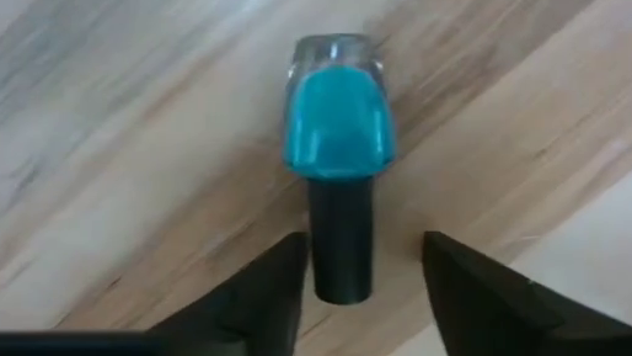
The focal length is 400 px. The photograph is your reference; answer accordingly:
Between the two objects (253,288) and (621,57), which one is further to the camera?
(621,57)

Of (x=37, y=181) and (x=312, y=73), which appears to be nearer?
(x=312, y=73)

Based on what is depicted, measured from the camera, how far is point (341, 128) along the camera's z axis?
0.263 ft

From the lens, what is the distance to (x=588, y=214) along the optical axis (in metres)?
0.11

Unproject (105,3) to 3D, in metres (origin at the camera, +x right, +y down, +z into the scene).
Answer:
(-0.049, -0.040, 0.093)

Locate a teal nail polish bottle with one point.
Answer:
(341,139)

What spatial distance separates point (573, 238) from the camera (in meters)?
0.11

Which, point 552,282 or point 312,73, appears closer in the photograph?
point 312,73

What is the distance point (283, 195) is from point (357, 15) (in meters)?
0.05

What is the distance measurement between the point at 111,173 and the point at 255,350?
6.7 centimetres

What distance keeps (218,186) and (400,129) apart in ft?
0.16

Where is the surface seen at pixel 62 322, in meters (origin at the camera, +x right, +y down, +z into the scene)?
(-0.072, 0.041, 0.114)

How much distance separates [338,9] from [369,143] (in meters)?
0.04

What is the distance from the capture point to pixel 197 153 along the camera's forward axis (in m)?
0.10

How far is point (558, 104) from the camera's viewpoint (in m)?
0.10

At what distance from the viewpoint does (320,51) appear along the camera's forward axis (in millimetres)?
94

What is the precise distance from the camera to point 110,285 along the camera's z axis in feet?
0.36

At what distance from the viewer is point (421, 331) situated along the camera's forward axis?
0.12m
